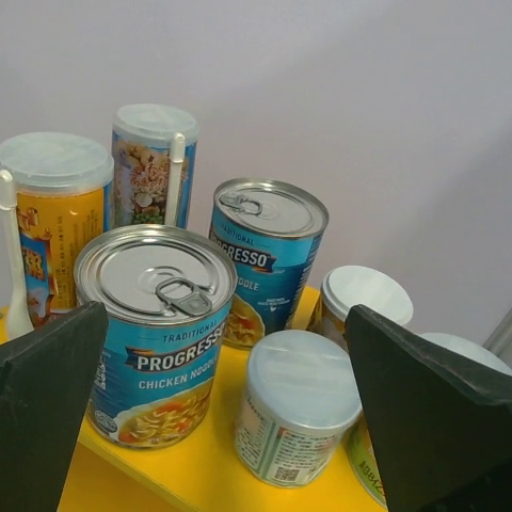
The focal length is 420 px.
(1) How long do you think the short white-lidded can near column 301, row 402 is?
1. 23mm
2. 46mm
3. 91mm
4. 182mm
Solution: 3
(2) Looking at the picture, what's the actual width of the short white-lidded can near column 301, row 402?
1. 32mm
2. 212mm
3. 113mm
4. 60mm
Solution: 4
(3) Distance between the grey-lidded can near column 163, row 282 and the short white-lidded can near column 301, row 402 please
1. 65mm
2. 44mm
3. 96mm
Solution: 3
